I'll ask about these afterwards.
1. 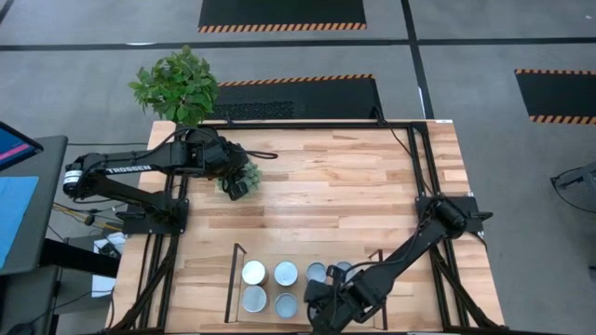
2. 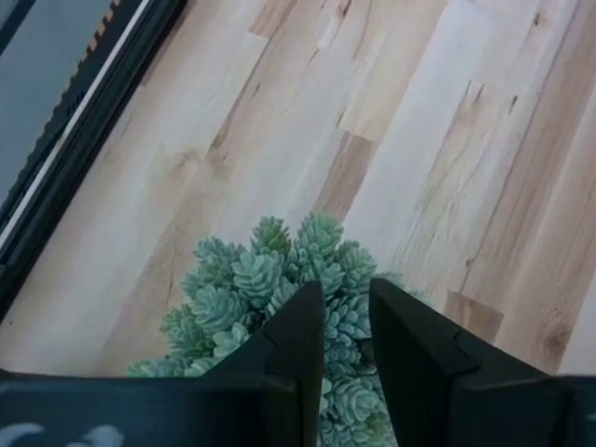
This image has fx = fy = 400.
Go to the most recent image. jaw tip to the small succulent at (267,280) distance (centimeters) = 7.3
